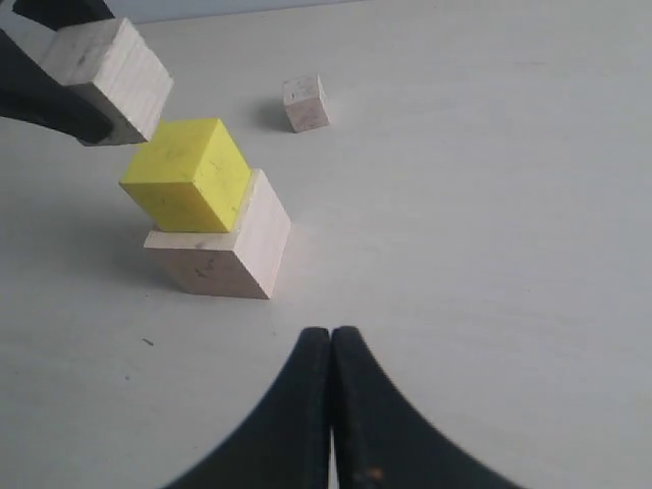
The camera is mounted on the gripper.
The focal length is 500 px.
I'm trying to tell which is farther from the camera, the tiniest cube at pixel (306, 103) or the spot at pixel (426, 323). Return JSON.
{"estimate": "tiniest cube at pixel (306, 103)"}
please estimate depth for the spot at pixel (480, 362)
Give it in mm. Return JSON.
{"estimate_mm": 353}
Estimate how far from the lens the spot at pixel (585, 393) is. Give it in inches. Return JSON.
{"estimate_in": 12.8}
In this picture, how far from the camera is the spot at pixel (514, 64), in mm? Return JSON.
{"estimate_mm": 513}
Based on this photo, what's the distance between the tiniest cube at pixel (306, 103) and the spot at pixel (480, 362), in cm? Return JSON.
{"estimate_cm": 30.4}
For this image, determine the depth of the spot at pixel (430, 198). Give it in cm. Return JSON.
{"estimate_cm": 44.7}
